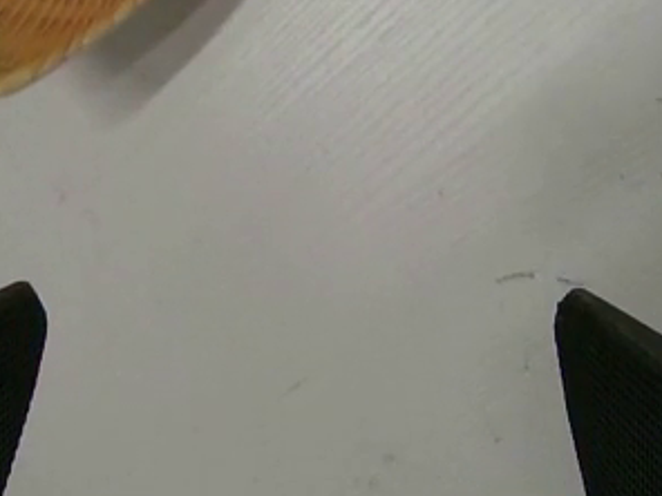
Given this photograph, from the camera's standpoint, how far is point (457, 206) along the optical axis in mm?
359

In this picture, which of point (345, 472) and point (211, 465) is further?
point (211, 465)

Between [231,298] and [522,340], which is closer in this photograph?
[522,340]

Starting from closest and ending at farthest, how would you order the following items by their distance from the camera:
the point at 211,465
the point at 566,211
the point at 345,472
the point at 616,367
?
1. the point at 616,367
2. the point at 566,211
3. the point at 345,472
4. the point at 211,465

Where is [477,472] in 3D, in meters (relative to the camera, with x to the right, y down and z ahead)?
(0.063, 0.096, 0.379)

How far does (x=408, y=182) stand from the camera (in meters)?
0.36

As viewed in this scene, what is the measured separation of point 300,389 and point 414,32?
168mm

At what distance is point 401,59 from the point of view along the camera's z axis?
13.99 inches

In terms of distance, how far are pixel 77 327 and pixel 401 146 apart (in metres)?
0.20

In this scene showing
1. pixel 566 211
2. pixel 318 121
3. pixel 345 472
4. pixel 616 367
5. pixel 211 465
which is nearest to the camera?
pixel 616 367

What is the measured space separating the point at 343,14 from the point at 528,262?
12.7cm

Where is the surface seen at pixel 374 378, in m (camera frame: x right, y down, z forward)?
(0.019, 0.057, 0.389)

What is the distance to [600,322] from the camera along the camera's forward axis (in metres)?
0.12

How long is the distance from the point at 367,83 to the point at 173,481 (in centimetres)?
22.2

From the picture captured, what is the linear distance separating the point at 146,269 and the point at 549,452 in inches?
7.96

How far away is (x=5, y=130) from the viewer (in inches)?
17.29

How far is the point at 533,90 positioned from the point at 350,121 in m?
0.08

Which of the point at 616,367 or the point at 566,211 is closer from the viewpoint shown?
the point at 616,367

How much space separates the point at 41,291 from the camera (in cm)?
45.1

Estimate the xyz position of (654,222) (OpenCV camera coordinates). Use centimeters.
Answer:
(12.3, -1.0, 33.1)

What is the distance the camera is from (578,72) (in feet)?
1.08

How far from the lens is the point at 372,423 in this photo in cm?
39.4

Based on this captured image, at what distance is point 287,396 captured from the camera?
1.336ft
